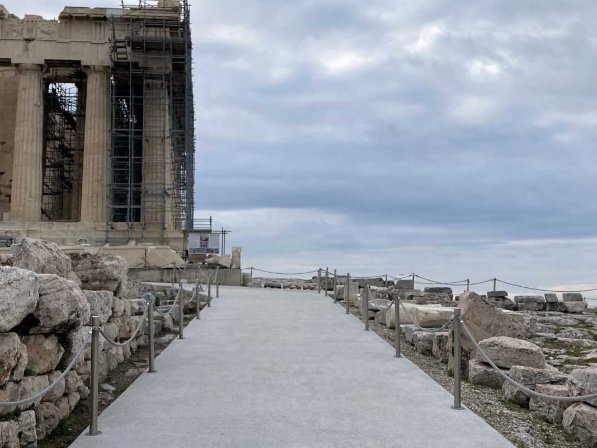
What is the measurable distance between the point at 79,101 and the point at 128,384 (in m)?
34.8

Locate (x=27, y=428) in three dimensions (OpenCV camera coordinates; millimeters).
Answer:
(-2477, 1862, 5525)

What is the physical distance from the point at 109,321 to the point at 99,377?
118 cm

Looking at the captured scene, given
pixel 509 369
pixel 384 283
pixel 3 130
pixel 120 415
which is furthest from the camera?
pixel 3 130

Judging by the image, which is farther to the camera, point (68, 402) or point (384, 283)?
point (384, 283)

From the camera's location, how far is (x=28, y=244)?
25.2 feet

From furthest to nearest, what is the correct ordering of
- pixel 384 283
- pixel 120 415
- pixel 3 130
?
pixel 3 130 > pixel 384 283 > pixel 120 415

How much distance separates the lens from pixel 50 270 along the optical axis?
7.95m

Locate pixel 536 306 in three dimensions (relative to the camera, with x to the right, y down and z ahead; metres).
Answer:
(9.47, 3.28, 24.54)

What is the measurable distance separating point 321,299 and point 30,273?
46.9 feet

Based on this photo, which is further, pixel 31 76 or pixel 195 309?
pixel 31 76

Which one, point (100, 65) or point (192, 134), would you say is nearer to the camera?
point (100, 65)

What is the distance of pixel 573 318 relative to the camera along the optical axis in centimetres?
2135

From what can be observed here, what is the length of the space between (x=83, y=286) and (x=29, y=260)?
208cm

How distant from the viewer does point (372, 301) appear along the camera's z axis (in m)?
16.8

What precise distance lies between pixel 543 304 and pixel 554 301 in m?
0.41

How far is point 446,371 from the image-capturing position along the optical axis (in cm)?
943

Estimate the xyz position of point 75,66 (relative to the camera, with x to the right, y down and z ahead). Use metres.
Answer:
(-12.96, -9.13, 35.30)

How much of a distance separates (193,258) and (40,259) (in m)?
22.6

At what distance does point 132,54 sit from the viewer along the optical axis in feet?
114

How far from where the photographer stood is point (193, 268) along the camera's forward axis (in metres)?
25.5

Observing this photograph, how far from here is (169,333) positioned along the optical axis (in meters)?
12.6

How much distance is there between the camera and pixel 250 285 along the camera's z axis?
89.6ft
